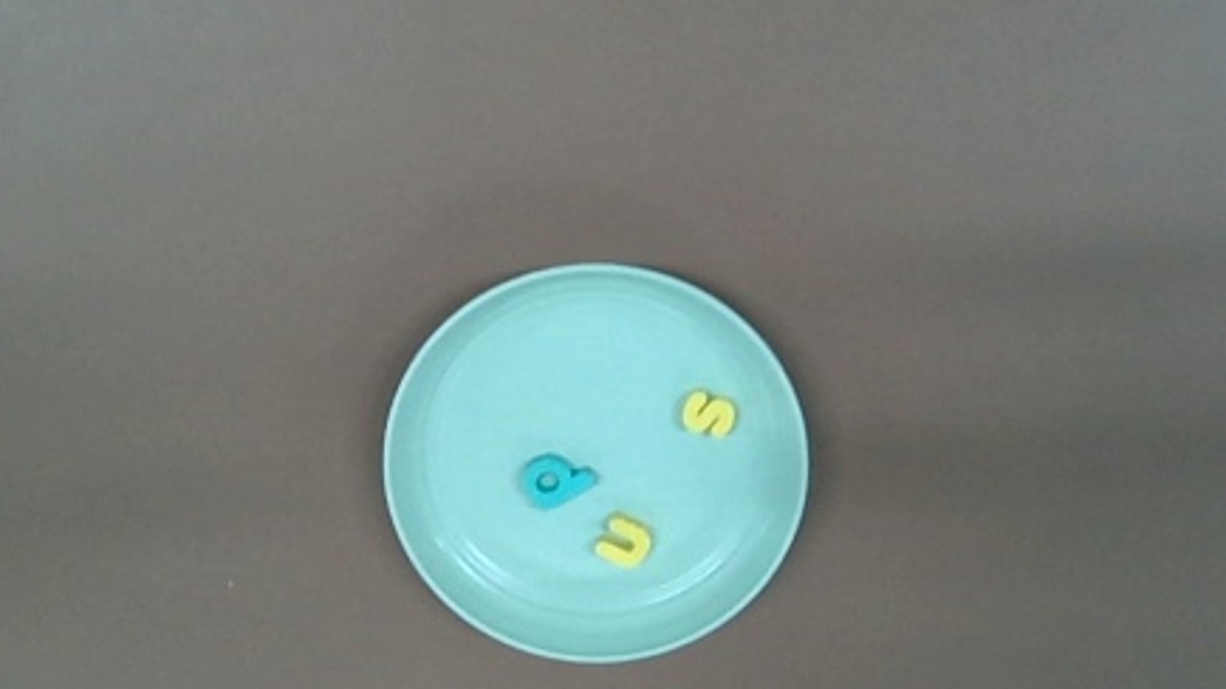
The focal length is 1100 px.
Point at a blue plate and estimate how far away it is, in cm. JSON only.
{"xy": [594, 529], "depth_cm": 54.1}
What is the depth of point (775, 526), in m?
0.520
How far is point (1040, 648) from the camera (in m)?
0.555
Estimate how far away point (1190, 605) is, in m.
0.546
